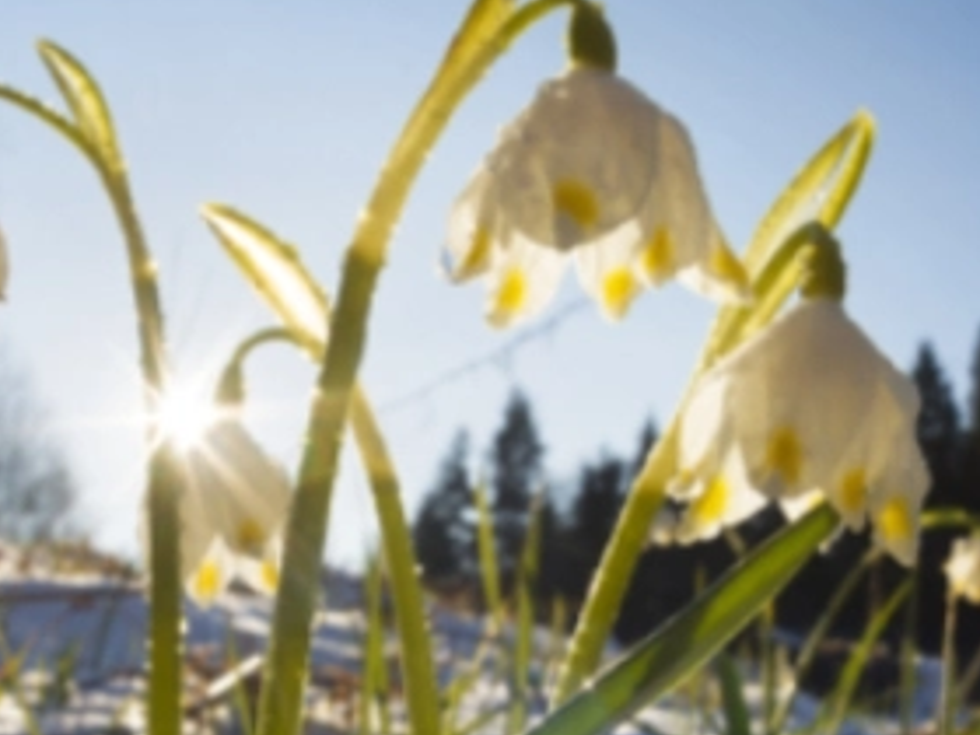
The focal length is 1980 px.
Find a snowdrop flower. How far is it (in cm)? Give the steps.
Pixel: (589, 197)
Edges: (449, 271), (691, 138)
Size in pixels = √((691 − 449)² + (271 − 138)²) = 276 px
True size ≈ 2.8 cm
Depth = focal length × true size / size in pixels = 1980 × 2.8 / 276 = 20.1 cm
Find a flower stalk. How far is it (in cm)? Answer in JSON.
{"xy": [155, 600], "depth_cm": 21.4}
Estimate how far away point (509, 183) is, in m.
0.202
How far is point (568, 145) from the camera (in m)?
0.202
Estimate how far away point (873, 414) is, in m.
0.201
